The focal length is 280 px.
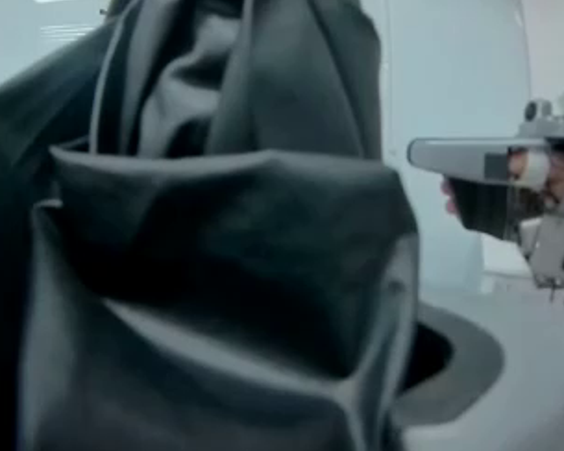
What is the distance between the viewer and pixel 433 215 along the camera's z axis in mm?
1596

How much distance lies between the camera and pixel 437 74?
1.410 metres

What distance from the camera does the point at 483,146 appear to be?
169 millimetres

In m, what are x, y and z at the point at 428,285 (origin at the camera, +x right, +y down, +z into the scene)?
(0.921, 0.411, 1.763)

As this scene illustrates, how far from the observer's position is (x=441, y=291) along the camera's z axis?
70.72 inches

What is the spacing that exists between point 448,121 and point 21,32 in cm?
257.3

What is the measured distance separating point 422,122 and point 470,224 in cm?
149.3

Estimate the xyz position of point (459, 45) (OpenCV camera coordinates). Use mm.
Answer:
(1173, -1046, 1385)

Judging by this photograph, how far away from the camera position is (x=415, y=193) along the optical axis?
1525 millimetres

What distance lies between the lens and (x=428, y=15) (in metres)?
1.285

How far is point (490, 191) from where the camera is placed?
0.756 feet

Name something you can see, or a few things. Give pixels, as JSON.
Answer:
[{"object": "umbrella", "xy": [202, 280]}]

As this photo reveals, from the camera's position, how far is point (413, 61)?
1352 mm
